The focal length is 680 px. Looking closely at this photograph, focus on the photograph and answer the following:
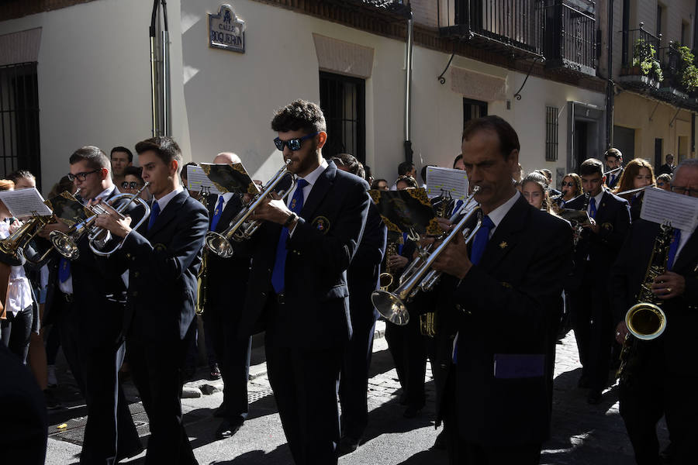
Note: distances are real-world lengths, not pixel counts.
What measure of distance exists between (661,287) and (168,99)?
212 inches

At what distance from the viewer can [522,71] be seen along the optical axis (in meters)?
14.1

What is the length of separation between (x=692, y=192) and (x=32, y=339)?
5.12 meters

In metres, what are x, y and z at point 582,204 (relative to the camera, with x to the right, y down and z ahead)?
(2.34, -0.28, 6.86)

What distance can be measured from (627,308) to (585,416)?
5.47 ft

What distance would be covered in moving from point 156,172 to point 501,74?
10595 millimetres

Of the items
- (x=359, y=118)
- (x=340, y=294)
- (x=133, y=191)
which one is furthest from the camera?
(x=359, y=118)

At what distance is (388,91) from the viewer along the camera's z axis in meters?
10.4

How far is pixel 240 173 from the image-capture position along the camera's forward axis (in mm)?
3533

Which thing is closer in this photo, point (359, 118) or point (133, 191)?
point (133, 191)

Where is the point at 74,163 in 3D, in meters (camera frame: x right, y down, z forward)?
(-1.75, -0.44, 4.36)

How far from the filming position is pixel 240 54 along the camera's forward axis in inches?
313

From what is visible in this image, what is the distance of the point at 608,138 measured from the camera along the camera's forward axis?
17969 millimetres

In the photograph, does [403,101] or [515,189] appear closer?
[515,189]

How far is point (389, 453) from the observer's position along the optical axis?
4695 mm

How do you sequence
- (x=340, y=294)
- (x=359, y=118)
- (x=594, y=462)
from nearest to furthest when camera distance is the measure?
(x=340, y=294)
(x=594, y=462)
(x=359, y=118)

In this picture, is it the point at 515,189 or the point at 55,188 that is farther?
the point at 55,188

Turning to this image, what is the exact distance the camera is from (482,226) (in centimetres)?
272

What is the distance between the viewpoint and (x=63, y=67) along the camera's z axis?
8.34m

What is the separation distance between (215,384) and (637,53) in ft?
54.6

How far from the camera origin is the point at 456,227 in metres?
2.58

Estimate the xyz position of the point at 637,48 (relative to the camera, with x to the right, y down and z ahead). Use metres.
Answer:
(7.92, -5.05, 18.75)

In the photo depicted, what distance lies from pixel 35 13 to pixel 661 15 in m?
20.1
